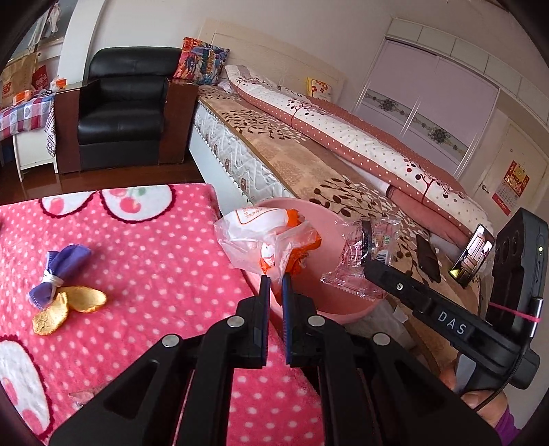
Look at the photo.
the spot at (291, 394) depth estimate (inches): 6
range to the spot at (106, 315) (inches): 6
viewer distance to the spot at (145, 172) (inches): 42
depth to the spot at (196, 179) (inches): 46
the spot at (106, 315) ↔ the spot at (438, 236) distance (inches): 28
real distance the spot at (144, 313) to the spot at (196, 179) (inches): 45
